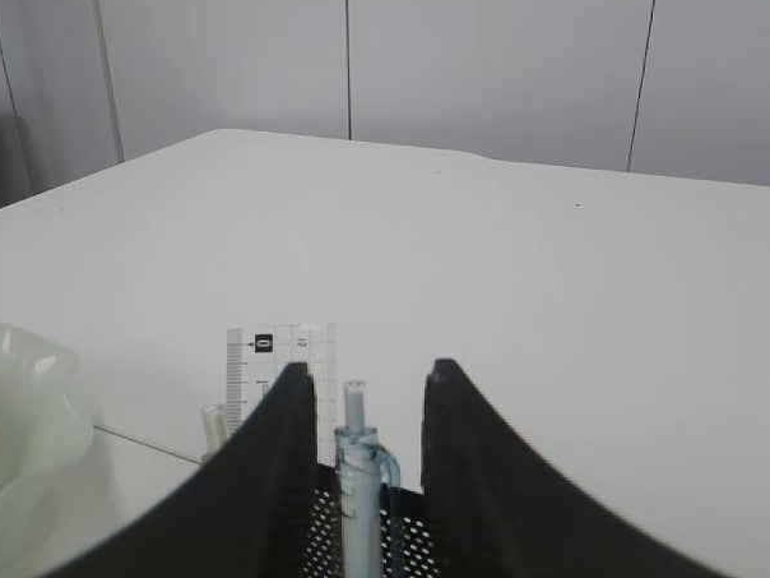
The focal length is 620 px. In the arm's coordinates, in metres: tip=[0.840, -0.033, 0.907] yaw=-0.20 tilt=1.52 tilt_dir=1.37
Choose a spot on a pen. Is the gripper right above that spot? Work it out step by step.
Pen: at (358, 471)
Going straight down, the gripper lands: below the picture
Error right in the picture ≈ -0.002 m
Error up in the picture ≈ -0.011 m (as if seen from straight overhead; perspective puts the point's pixel above the landing spot)
Picture right, in the arm's axes = (cos(yaw), sin(yaw)) = (cos(-0.20), sin(-0.20)) = (0.980, -0.199)
Picture up, in the arm's axes = (-sin(yaw), cos(yaw)) = (0.199, 0.980)
Move = error right · picture right + error up · picture up = -0.002 · (0.980, -0.199) + (-0.011) · (0.199, 0.980) = (-0.004, -0.010) m
New position = tip + move = (0.840, -0.033) + (-0.004, -0.010) = (0.836, -0.043) m
Length of the move = √((-0.004)² + (-0.010)²) = 0.011 m
Lined up (within 0.02 m)? 0.011 < 0.02, so yes
